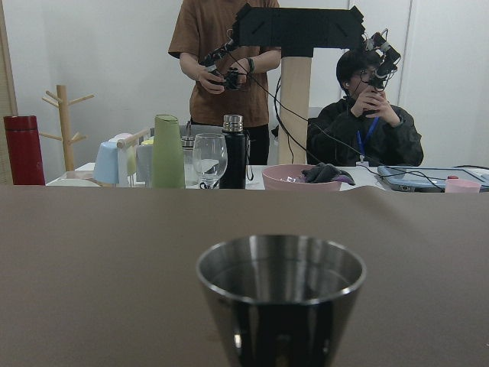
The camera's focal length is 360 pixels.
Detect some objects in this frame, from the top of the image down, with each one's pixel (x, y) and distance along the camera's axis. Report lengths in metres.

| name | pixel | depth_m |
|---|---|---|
| wooden mug tree | [61, 102] | 0.990 |
| red thermos bottle | [21, 132] | 0.761 |
| clear wine glass | [209, 152] | 0.738 |
| green vase | [168, 160] | 0.727 |
| light blue cup | [106, 165] | 0.805 |
| dark gray cloth | [322, 172] | 0.805 |
| black thermos bottle | [234, 177] | 0.900 |
| white plate | [60, 182] | 0.844 |
| pink plastic cup | [451, 185] | 0.862 |

